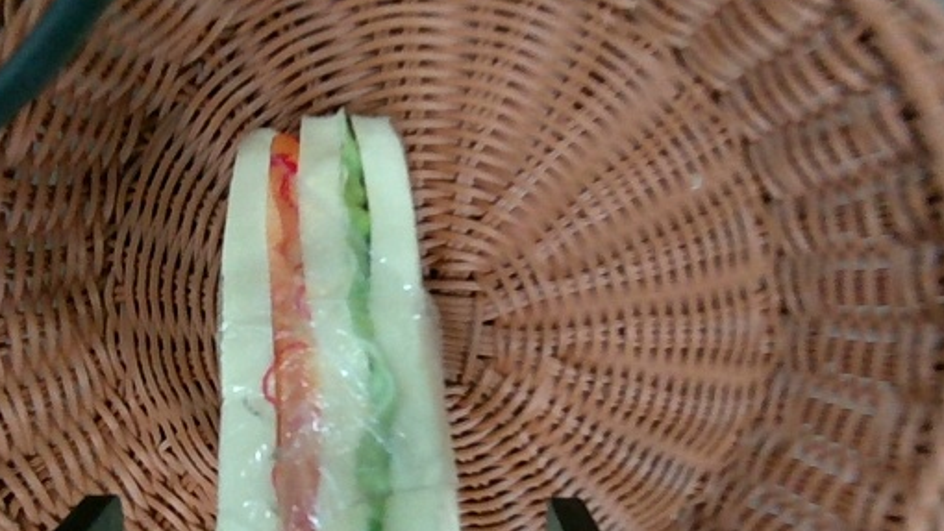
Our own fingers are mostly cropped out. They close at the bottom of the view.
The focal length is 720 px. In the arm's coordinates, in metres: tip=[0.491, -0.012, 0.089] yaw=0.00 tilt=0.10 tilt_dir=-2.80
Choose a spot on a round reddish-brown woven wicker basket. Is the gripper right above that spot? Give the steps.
Round reddish-brown woven wicker basket: at (682, 106)
Where the gripper would land: (340, 507)
Offset right in the picture ≈ 0.091 m
Offset up in the picture ≈ 0.090 m
Picture right, in the arm's axes = (cos(yaw), sin(yaw)) = (cos(0.00), sin(0.00)) = (1.000, 0.000)
Picture up, in the arm's axes = (-sin(yaw), cos(yaw)) = (0.000, 1.000)
Move = offset right × picture right + offset up × picture up = 0.091 × (1.000, 0.000) + 0.090 × (0.000, 1.000) = (0.091, 0.090) m
Goal = tip + move = (0.491, -0.012) + (0.091, 0.090) = (0.582, 0.078) m
Distance to move = √(0.091² + 0.090²) = 0.128 m
Lined up (within 0.02 m)? 0.128 ≥ 0.02, so no
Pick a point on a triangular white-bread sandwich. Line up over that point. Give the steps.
Triangular white-bread sandwich: at (365, 461)
Where the gripper would land: (340, 507)
Offset right in the picture ≈ 0.007 m
Offset up in the picture ≈ 0.016 m
Picture right, in the arm's axes = (cos(yaw), sin(yaw)) = (cos(0.00), sin(0.00)) = (1.000, 0.000)
Picture up, in the arm's axes = (-sin(yaw), cos(yaw)) = (0.000, 1.000)
Move = offset right × picture right + offset up × picture up = 0.007 × (1.000, 0.000) + 0.016 × (0.000, 1.000) = (0.007, 0.016) m
Goal = tip + move = (0.491, -0.012) + (0.007, 0.016) = (0.498, 0.004) m
Distance to move = √(0.007² + 0.016²) = 0.017 m
Lined up already (within 0.02 m)? 0.017 < 0.02, so yes
